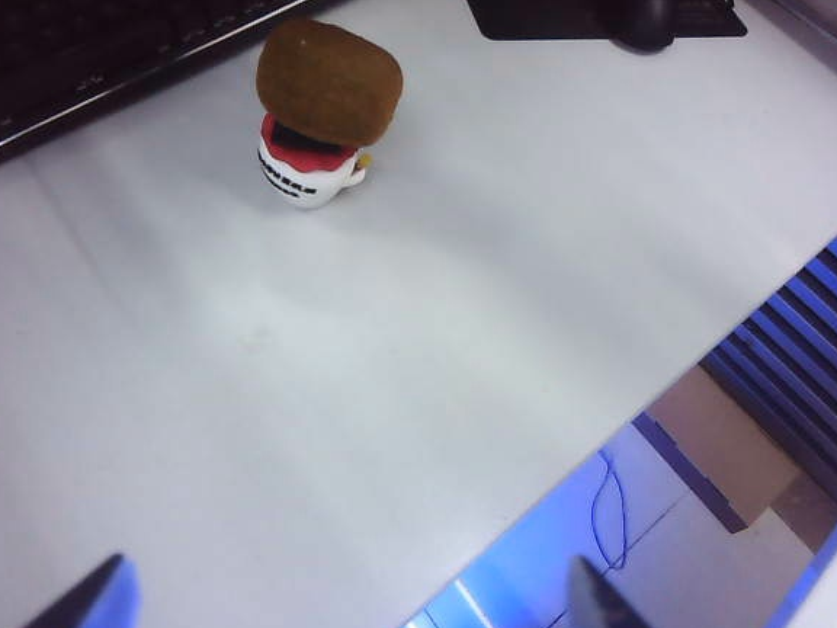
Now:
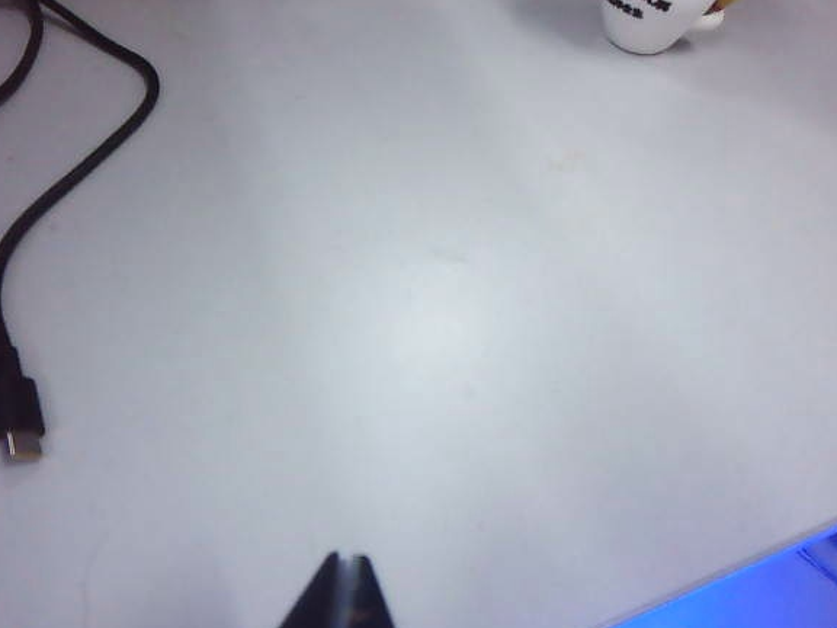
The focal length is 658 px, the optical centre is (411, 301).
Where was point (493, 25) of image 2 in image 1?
[185, 203]
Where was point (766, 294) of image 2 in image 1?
[396, 423]
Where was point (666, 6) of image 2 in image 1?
[312, 191]
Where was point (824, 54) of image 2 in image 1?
[450, 174]
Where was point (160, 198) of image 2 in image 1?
out of view
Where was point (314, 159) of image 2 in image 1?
[47, 392]
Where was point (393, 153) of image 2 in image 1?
[113, 367]
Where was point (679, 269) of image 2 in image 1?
[338, 419]
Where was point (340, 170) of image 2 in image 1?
[71, 398]
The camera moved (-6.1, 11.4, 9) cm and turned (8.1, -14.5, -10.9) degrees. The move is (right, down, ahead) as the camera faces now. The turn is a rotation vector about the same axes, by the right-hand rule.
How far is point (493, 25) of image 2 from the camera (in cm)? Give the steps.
Match in image 1: (185, 203)
Lens distortion: small
Corrected for the turn = (185, 203) rotated by (-8.1, 14.5, 10.9) degrees = (373, 276)
Shift in y = 276 - 25 = 251 px
Pixels from centre = 276 - 301 = -25 px
Depth = (focal length · move down - pixels from centre · move ahead) / shift = (658 · 11.4 - (-25) · 9) / 251 = (7501.2 - (-225)) / 251 = 7726.2 / 251 = 30.8 cm
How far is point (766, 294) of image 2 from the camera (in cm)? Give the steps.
Match in image 1: (396, 423)
Lens distortion: small
Corrected for the turn = (396, 423) rotated by (-8.1, 14.5, 10.9) degrees = (533, 537)
Shift in y = 537 - 294 = 243 px
Pixels from centre = 537 - 301 = 236 px
Depth = (focal length · move down - pixels from centre · move ahead) / shift = (658 · 11.4 - 236 · 9) / 243 = (7501.2 - 2124) / 243 = 5377.2 / 243 = 22.1 cm
